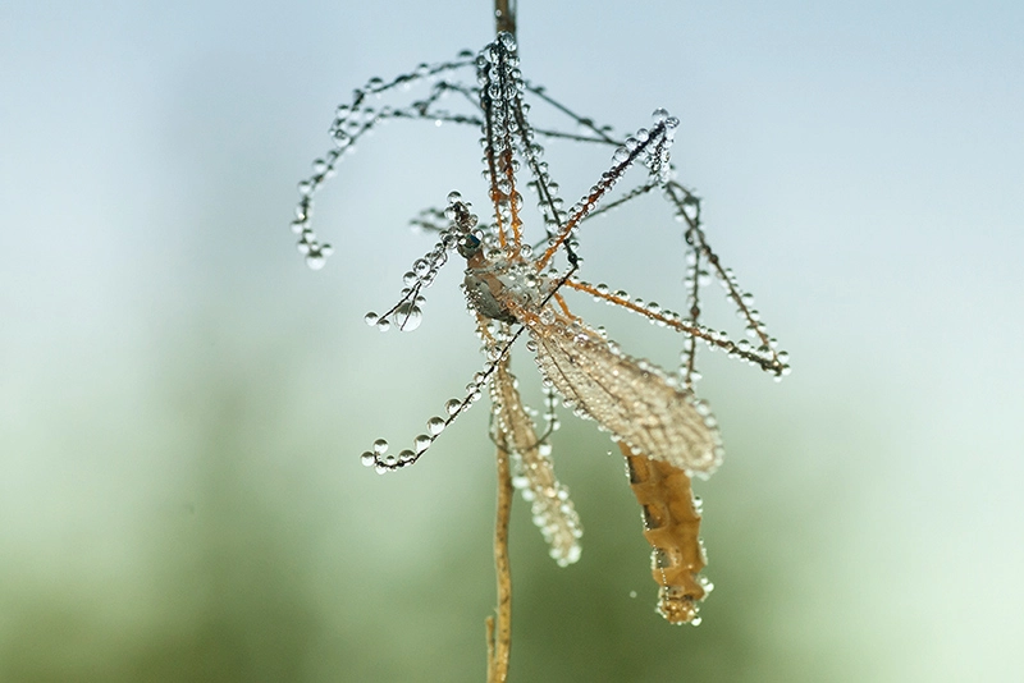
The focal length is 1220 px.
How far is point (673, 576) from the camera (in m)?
0.042
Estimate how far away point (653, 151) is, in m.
0.043
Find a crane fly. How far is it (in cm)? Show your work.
Location: (548, 320)
Edges: (430, 69), (707, 591)
Apparent size = √((707 - 430)² + (591 - 69)²) = 591 px
Real size ≈ 2.1 cm
Depth = focal length · real size / apparent size = 1220 · 2.1 / 591 = 4.3 cm
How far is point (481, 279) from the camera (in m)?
0.044
